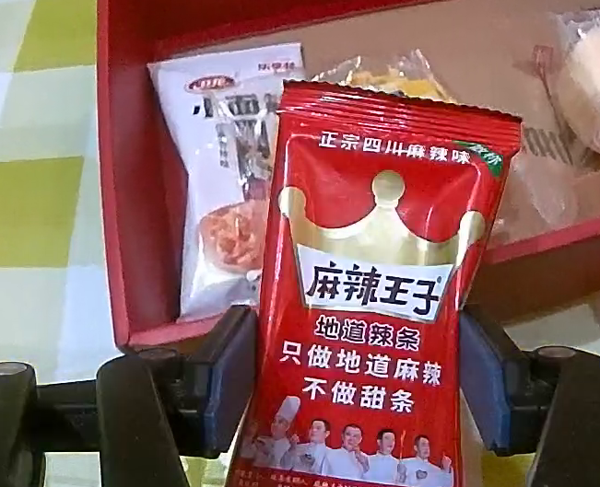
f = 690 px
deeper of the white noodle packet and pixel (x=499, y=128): the white noodle packet
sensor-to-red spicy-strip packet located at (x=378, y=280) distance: 15.8 cm
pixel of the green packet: not in this picture
